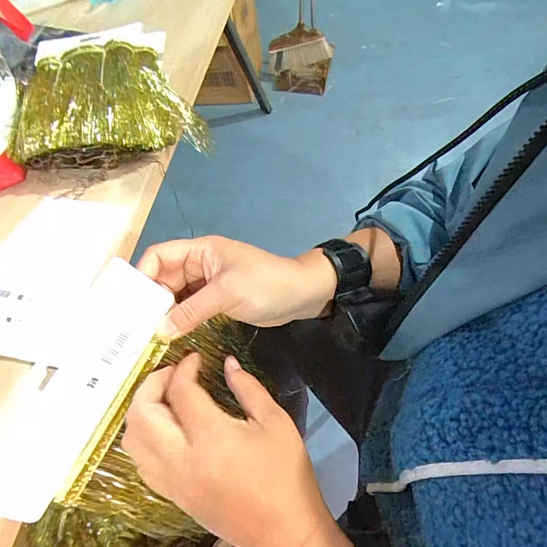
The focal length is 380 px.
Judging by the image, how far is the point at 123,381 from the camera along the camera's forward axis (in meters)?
0.264

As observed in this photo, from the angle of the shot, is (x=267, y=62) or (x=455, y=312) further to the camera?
(x=267, y=62)

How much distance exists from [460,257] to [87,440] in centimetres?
26.2

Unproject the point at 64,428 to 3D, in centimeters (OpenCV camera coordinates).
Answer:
(-14.2, 10.5, 25.5)

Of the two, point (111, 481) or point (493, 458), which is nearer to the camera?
point (493, 458)

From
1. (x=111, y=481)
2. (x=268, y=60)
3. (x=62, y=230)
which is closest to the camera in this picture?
(x=111, y=481)

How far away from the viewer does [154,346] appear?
273mm

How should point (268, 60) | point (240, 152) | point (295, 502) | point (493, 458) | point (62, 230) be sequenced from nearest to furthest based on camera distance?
point (493, 458)
point (295, 502)
point (62, 230)
point (240, 152)
point (268, 60)

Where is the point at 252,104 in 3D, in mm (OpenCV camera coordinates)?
(-102, -837, 1865)

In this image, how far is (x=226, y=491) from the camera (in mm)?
220

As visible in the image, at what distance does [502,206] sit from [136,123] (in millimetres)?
446

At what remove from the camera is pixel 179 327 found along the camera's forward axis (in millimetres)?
272

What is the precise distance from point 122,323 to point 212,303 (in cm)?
6.6

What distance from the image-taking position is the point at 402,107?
5.361 feet

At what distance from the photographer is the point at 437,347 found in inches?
9.62

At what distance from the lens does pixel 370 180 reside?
150.4cm

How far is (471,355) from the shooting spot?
0.725ft

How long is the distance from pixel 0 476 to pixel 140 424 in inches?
7.25

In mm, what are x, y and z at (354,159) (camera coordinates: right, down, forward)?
(333, -468, 1556)

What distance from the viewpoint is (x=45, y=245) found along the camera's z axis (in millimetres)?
446

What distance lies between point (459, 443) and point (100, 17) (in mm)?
1051

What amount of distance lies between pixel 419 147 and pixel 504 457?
1.577m

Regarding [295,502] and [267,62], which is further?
[267,62]
